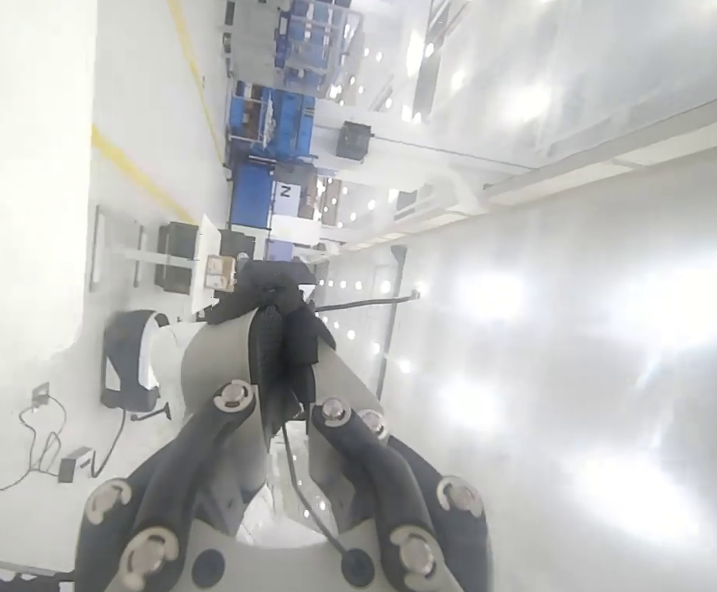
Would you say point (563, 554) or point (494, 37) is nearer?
point (563, 554)

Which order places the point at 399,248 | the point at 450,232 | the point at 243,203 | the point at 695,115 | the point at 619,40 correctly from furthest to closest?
1. the point at 399,248
2. the point at 450,232
3. the point at 243,203
4. the point at 619,40
5. the point at 695,115

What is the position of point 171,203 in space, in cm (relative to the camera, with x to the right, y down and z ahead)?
(-179.5, -86.7, 308.1)

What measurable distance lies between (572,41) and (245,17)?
3.992m

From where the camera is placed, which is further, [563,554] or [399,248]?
[399,248]

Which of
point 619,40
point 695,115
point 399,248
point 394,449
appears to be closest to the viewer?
point 394,449

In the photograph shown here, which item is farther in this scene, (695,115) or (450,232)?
(450,232)

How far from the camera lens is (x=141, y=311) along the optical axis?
2.204 metres

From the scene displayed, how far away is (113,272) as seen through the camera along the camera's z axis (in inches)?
78.95

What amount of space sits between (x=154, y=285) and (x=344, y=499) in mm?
3241

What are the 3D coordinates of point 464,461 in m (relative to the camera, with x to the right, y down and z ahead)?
(1.478, 2.463, 5.343)

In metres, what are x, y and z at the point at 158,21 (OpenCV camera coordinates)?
(-1.432, -1.926, 2.364)

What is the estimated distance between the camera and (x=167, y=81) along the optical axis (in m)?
2.650

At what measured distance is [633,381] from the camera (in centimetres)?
413.8

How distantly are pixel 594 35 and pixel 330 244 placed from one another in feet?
15.197

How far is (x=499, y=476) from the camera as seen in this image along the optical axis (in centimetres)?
493.3

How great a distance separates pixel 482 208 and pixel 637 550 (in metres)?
4.425

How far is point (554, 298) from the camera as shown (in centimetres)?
493.6

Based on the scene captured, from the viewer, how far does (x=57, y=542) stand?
1.671 m

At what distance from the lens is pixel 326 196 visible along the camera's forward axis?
718.5 cm

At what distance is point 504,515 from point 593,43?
5773 millimetres

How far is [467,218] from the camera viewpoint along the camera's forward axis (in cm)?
623.1

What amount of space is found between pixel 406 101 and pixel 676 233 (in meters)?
3.893
